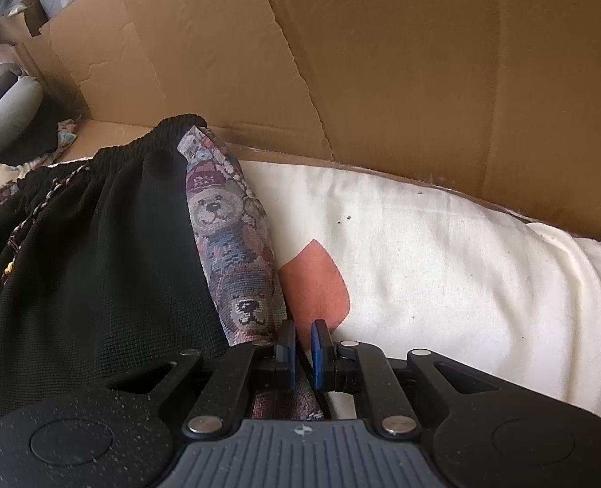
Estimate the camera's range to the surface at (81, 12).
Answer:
Approx. 24.8 cm.
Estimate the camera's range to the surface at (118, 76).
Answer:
Approx. 31.7 cm.
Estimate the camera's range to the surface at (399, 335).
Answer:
Approx. 14.1 cm.
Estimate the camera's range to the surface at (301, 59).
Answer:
Approx. 18.1 cm.
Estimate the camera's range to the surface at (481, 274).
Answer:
Approx. 14.2 cm.
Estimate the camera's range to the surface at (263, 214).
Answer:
Approx. 19.2 cm.
